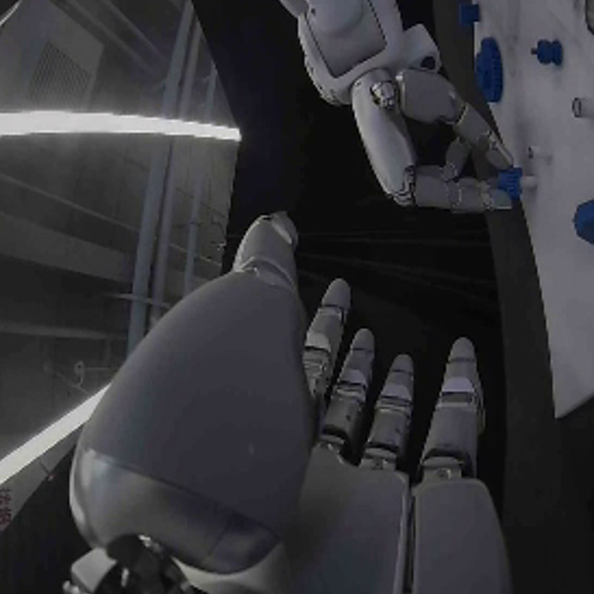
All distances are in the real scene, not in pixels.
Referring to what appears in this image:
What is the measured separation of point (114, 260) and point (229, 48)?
4.932ft

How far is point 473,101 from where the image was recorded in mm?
384

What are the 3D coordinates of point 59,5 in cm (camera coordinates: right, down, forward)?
(-174.2, -176.8, 132.7)

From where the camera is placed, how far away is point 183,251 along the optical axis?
7.438ft

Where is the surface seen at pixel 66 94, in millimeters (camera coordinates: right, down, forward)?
(-1639, -1166, 1517)

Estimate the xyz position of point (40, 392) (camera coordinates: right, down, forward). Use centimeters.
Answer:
(-196.9, 65.4, 172.9)

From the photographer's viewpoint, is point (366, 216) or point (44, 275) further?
point (44, 275)

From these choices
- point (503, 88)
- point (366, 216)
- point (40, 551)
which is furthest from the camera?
point (366, 216)

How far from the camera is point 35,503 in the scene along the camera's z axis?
641 mm

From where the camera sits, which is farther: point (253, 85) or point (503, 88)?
point (253, 85)

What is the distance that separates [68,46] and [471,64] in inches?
99.92

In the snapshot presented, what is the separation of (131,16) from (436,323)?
2.880 m

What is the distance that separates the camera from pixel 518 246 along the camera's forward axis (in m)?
0.279

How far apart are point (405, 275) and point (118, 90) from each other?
2.356 meters

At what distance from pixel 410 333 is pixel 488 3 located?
30.66 inches

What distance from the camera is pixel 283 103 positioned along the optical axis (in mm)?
1493

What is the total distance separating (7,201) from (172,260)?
51.18 inches

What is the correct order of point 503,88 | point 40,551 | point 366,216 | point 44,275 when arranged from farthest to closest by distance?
point 44,275 > point 366,216 > point 40,551 > point 503,88

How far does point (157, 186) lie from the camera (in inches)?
80.72

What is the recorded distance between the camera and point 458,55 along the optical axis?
42.0cm

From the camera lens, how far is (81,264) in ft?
5.806

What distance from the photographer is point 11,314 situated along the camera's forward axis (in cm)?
145.0
